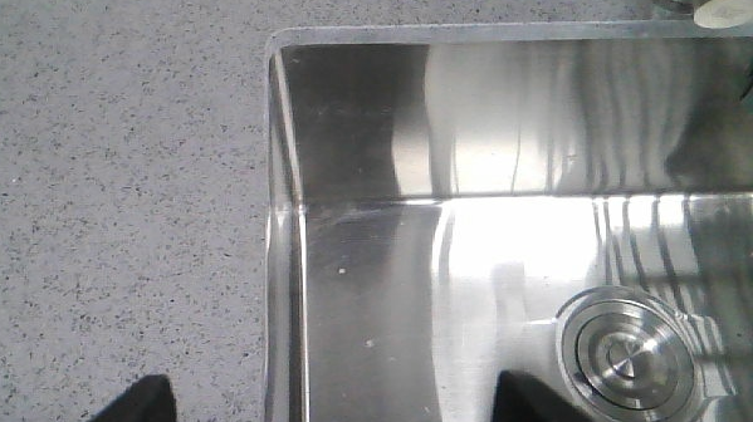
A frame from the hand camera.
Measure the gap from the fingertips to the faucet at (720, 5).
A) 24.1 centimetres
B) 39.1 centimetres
B
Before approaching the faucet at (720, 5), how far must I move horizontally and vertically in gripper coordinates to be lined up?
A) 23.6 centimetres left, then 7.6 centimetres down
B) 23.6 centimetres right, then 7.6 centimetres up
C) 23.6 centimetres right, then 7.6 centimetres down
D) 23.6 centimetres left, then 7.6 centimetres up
B
